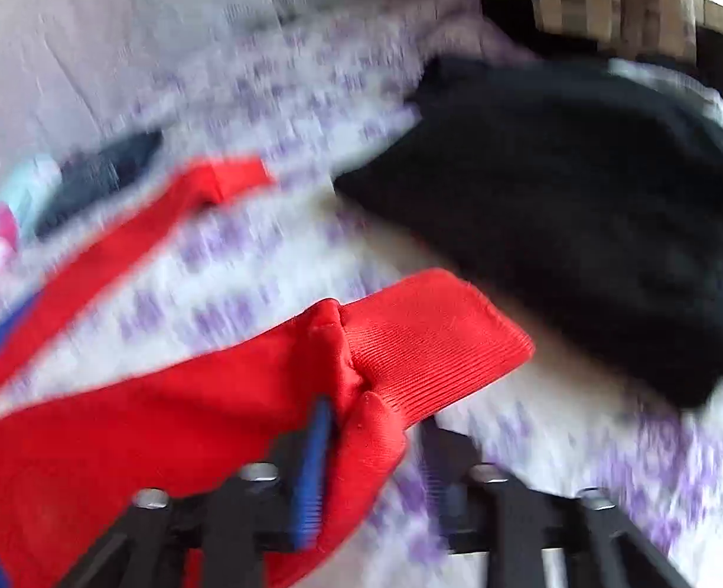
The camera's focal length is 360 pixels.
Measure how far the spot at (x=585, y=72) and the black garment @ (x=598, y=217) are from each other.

Close to 14 cm.

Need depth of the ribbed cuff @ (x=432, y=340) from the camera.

Roughly 12 cm.

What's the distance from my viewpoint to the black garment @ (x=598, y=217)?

The black garment @ (x=598, y=217) sits about 14 cm away.

